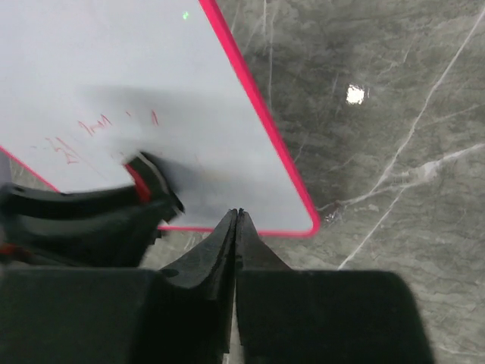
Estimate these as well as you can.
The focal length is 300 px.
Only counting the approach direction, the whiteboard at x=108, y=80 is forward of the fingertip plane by 100 millimeters.
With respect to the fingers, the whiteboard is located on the left.
